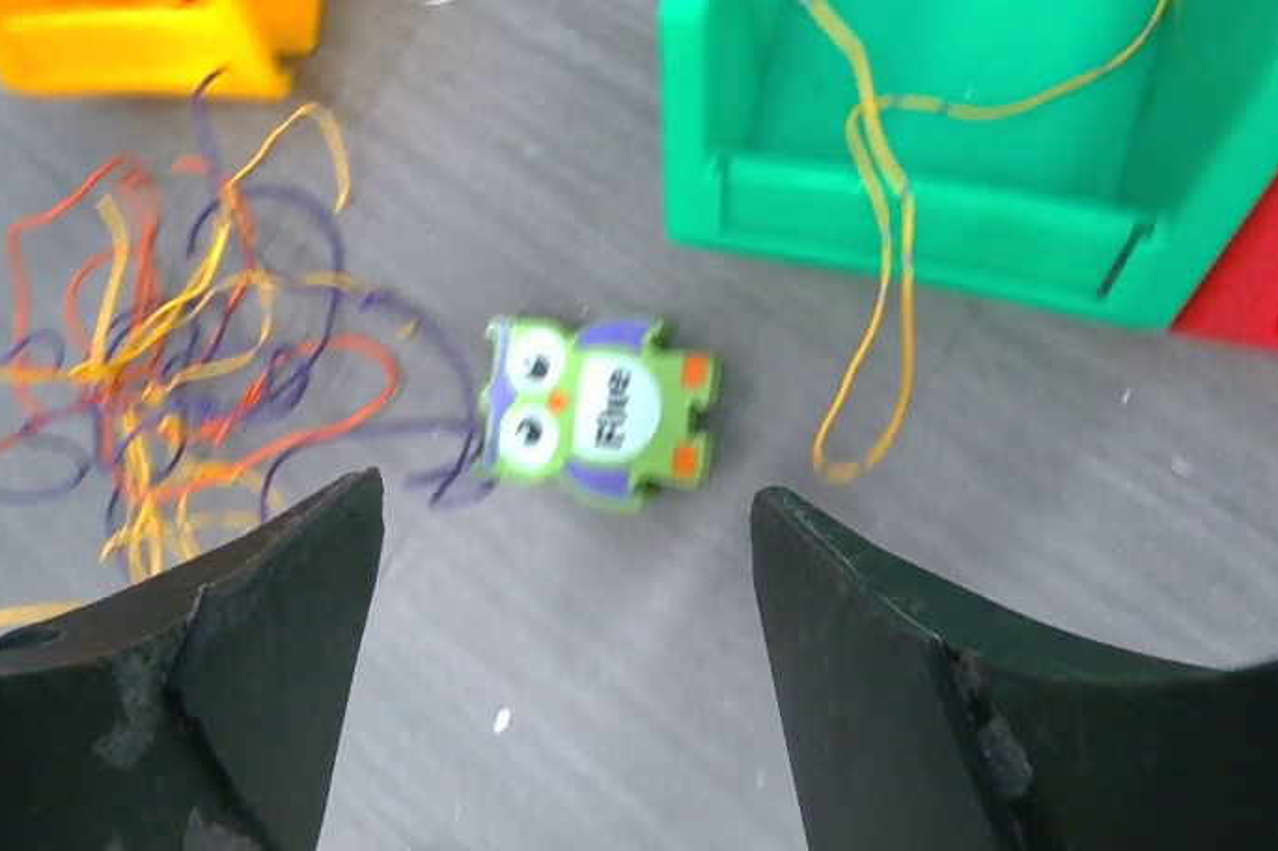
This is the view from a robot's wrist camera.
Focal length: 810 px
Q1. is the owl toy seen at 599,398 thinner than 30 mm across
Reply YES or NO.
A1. NO.

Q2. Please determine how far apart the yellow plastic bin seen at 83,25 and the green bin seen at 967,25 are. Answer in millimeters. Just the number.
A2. 273

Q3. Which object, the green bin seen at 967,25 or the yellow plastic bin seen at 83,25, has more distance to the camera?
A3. yellow plastic bin

